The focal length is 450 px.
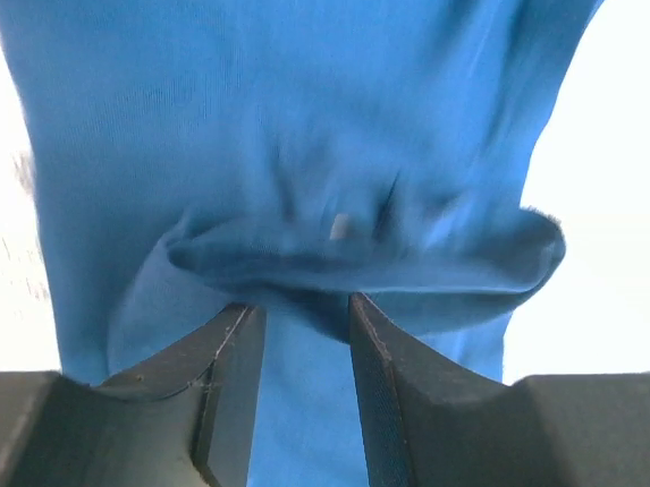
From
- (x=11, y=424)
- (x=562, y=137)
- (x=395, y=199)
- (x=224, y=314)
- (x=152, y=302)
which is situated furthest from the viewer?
(x=562, y=137)

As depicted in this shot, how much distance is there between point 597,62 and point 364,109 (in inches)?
6.43

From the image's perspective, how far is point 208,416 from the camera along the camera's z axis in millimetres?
74

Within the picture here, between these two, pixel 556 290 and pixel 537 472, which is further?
pixel 556 290

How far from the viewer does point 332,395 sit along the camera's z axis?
19.6 centimetres

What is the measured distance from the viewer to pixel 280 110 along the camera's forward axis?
15.1 centimetres

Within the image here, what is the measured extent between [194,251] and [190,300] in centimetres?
1.7

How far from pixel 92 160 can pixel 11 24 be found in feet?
0.128

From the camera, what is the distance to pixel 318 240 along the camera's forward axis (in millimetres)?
168

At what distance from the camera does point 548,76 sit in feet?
0.628

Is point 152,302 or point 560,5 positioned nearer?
point 152,302

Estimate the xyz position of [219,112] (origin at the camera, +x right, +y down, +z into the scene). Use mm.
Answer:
(-34, -42, 140)

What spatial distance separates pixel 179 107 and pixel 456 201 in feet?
0.383

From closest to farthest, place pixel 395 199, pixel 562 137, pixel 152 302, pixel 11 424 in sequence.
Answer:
pixel 11 424, pixel 152 302, pixel 395 199, pixel 562 137

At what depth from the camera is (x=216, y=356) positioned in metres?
0.087

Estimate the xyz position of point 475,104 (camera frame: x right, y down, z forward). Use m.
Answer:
(0.061, -0.056, 0.183)

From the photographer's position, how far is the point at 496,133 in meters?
0.191

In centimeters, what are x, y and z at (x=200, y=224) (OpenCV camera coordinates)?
(-4.2, -0.6, 14.9)

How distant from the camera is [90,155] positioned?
0.129 m

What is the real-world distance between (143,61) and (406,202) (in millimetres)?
106

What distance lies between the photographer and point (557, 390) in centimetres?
3.3

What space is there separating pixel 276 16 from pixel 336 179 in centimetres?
5.8

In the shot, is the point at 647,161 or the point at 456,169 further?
the point at 647,161
